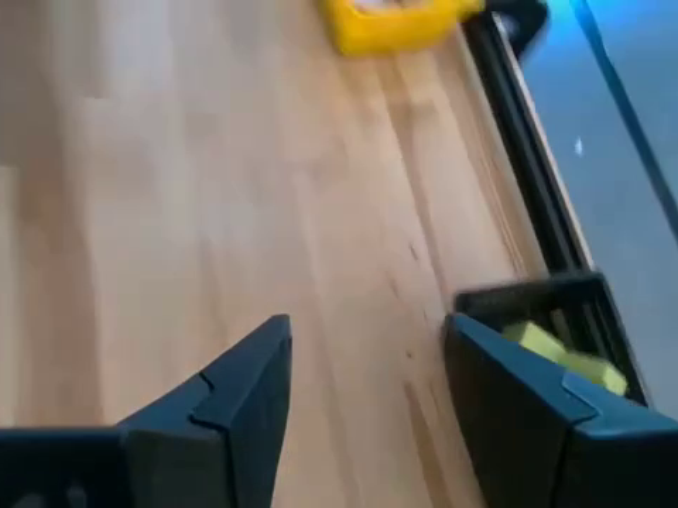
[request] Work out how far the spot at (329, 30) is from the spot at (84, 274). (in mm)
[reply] 269mm
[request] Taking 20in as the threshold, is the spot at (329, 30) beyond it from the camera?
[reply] No
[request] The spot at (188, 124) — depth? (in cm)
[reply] 32.3cm
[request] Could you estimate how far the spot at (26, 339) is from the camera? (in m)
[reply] 0.255m
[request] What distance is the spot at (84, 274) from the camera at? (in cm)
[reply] 27.4cm
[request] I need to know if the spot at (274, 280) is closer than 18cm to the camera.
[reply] No
